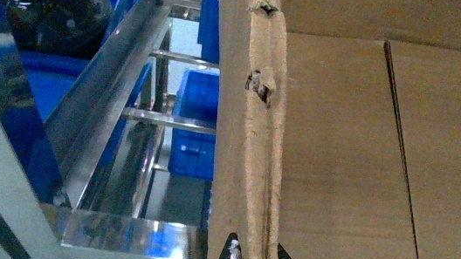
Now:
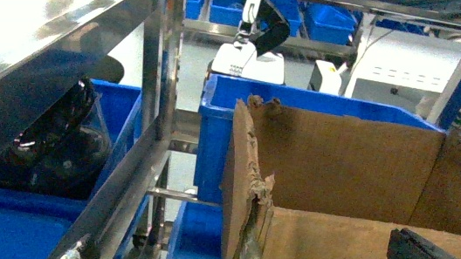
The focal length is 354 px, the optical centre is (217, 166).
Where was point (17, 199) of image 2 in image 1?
[27, 57]
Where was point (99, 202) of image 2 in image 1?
[109, 51]
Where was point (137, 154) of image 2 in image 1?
[139, 15]
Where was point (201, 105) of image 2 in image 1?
out of view
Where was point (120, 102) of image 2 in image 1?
out of view
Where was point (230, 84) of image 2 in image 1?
out of view
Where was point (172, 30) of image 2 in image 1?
out of view
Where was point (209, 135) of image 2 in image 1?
out of view
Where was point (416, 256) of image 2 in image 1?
on the gripper
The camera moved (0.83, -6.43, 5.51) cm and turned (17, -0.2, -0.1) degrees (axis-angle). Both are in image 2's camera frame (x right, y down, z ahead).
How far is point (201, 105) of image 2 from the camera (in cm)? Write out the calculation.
Match in image 1: out of view, so can't triangulate
Estimated depth ≈ 55.7 cm
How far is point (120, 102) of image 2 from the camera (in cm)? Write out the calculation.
Match in image 1: out of view, so can't triangulate
Estimated depth ≈ 103.4 cm
